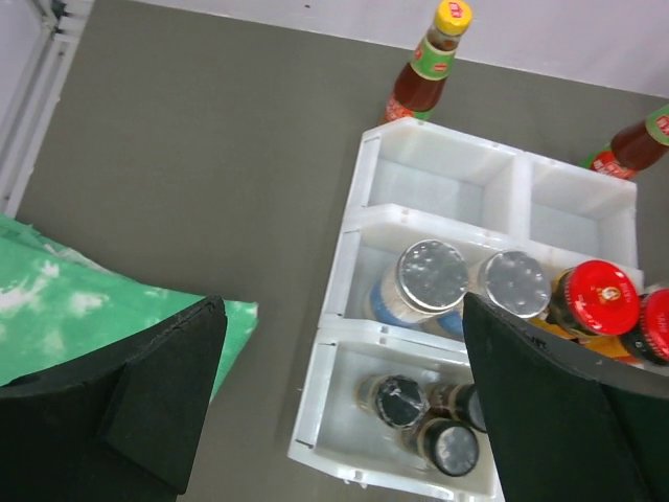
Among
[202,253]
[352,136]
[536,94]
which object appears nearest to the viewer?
[202,253]

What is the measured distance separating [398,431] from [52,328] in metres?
0.343

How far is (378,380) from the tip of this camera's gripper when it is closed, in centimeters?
22.4

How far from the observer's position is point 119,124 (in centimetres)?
47.9

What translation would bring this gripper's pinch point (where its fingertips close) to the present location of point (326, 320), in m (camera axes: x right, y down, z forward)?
(-0.014, 0.049, 0.254)

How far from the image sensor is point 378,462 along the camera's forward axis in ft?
1.265

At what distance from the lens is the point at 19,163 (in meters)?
0.465

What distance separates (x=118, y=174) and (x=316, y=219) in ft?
0.751

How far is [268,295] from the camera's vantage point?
440 mm

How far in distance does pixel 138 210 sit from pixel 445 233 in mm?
332

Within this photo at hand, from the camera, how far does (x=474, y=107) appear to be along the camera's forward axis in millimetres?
573

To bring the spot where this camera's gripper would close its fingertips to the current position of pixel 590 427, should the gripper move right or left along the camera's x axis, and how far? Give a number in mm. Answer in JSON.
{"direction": "right", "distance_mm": 43}

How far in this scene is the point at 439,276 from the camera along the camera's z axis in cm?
31.5

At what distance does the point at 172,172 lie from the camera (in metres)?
0.470

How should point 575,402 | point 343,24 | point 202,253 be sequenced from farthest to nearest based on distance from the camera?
point 343,24, point 202,253, point 575,402

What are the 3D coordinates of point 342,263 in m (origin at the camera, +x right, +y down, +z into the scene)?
(0.003, 0.012, 0.425)

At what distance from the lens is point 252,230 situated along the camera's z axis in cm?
46.2

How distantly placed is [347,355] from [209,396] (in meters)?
0.307

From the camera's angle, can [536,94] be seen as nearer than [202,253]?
No

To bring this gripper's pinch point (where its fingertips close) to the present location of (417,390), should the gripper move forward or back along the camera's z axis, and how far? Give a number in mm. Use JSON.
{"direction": "forward", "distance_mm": 175}

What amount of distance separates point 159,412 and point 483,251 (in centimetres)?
37.5

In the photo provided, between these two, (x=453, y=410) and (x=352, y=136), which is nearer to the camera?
(x=453, y=410)

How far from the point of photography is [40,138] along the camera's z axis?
1.529ft

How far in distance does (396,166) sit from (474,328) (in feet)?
1.331

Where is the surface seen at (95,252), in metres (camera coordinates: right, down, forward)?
(-0.256, 0.001, 0.425)

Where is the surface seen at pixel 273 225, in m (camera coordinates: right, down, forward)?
(-0.076, -0.030, 0.468)

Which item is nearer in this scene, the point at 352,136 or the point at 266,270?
the point at 266,270
